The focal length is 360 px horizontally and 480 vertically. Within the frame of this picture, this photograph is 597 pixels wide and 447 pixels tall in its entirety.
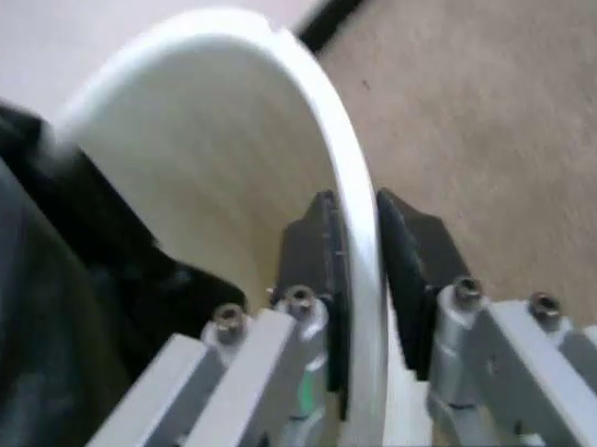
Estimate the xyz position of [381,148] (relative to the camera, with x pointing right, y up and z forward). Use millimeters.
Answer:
(106, 72, 451)

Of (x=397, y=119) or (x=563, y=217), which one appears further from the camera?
(x=397, y=119)

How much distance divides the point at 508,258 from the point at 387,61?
0.26 m

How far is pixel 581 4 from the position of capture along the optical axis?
1.269 ft

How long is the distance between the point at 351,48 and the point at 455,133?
204mm

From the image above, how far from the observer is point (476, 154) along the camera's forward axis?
38.8 centimetres

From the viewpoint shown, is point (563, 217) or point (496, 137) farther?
point (496, 137)

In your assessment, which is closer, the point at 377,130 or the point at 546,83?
the point at 546,83

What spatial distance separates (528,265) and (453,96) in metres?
0.18

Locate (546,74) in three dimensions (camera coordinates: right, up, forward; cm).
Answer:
(27.5, 12.4, 37.9)

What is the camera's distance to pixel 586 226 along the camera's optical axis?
0.31m

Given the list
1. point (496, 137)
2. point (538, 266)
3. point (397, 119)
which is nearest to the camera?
point (538, 266)

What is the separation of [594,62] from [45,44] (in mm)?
605

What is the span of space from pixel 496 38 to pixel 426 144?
0.441 feet

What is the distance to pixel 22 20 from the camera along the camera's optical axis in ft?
1.29

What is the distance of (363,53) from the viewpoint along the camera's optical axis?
0.52 meters

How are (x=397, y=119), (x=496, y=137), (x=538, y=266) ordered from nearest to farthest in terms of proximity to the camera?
(x=538, y=266), (x=496, y=137), (x=397, y=119)

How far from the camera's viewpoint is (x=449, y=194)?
387 millimetres

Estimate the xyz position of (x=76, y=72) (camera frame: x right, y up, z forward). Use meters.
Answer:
(-0.271, 0.139, 0.441)

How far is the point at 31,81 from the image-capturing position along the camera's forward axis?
42.5 centimetres

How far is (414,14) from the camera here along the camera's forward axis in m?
0.50

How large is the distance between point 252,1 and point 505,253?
400mm

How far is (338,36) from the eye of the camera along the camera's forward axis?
560 millimetres
